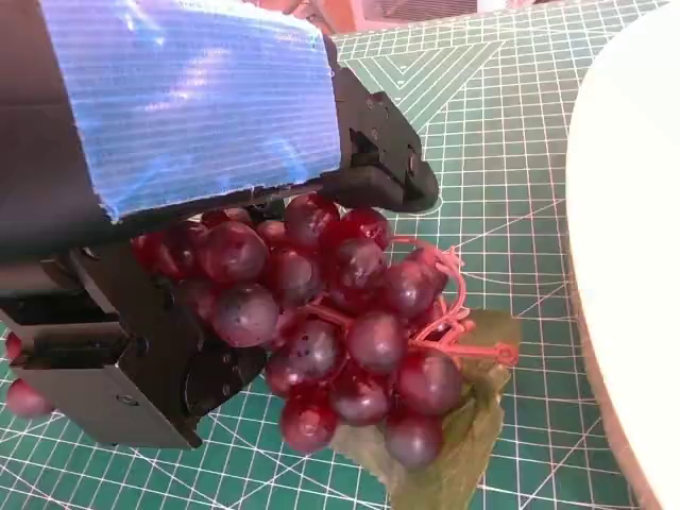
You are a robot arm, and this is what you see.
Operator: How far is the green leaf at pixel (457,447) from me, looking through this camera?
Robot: 0.119 m or so.
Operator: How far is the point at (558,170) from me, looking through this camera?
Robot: 0.192 m or so.
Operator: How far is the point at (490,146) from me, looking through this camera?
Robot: 0.213 m or so.
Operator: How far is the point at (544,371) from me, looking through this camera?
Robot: 0.138 m or so.
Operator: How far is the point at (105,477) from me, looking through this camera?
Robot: 0.149 m or so.
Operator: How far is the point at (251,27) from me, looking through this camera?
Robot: 0.063 m or so.
